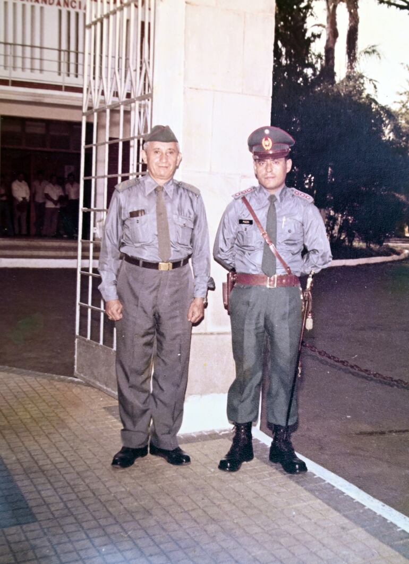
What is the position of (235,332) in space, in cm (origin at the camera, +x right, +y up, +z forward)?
(21, -34, 475)

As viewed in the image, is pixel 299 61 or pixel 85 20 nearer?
pixel 85 20

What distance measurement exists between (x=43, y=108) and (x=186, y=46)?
1701 cm

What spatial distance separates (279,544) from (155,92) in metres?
3.12

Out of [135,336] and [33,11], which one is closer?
[135,336]

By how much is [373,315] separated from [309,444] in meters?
6.97

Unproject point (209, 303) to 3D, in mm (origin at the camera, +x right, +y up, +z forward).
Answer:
(34, -162, 5309)

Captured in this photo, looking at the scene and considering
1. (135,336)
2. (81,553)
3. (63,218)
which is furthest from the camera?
(63,218)

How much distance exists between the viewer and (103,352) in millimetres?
6254

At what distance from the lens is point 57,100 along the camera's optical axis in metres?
19.6

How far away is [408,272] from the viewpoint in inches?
827

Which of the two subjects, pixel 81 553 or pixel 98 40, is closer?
pixel 81 553

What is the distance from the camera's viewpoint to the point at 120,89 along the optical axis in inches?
232

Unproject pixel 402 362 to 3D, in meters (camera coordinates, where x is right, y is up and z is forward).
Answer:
(2.39, -0.97, 8.52)

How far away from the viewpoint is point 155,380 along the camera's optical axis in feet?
15.6

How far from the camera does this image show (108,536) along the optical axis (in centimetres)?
364

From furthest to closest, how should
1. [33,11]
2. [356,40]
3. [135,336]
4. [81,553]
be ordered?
1. [356,40]
2. [33,11]
3. [135,336]
4. [81,553]

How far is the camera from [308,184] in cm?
2434

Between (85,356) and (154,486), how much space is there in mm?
2509

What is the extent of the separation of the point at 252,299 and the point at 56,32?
1623 centimetres

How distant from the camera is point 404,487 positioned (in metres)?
4.75

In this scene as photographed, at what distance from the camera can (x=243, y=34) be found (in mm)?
5199

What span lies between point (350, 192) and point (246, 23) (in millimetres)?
20023
